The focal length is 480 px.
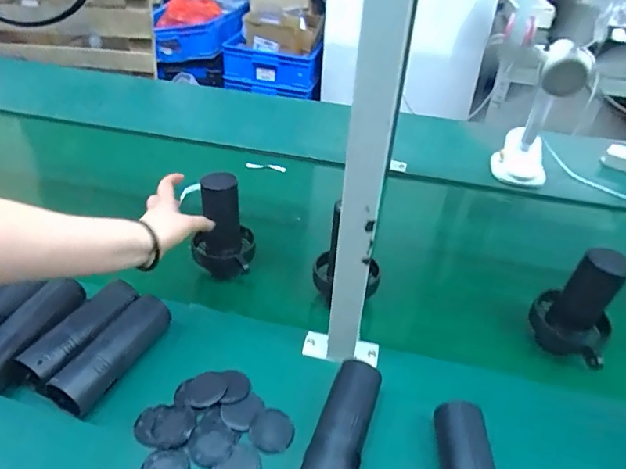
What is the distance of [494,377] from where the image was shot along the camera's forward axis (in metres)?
0.635

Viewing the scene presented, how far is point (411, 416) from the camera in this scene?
561 millimetres

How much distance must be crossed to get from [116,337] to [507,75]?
1554mm

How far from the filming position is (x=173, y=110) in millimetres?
1259

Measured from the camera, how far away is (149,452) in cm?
52.4

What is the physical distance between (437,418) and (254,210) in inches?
21.11

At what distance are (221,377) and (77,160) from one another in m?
0.844

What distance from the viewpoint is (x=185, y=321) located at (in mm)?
675

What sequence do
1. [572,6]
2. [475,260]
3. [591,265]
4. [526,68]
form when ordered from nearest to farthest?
[591,265], [475,260], [526,68], [572,6]

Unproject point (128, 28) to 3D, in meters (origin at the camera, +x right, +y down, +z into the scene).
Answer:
(-0.595, -0.665, 1.531)

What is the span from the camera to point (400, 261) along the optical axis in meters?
0.935

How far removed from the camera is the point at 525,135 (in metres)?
1.077

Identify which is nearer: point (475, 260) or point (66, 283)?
point (66, 283)

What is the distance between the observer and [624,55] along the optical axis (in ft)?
4.743

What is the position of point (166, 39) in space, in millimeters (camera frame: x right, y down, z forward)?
(-597, -793, 1931)

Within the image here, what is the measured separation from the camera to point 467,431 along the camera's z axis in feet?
1.716

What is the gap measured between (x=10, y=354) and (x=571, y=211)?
1019 millimetres

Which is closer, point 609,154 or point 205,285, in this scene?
point 205,285

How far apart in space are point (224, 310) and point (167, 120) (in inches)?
27.41

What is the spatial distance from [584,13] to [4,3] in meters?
2.106

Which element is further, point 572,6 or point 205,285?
point 572,6

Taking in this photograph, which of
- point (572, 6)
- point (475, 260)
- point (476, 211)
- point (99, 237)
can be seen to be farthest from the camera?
point (572, 6)

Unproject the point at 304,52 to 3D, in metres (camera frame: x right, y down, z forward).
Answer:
(-0.034, -0.721, 1.900)
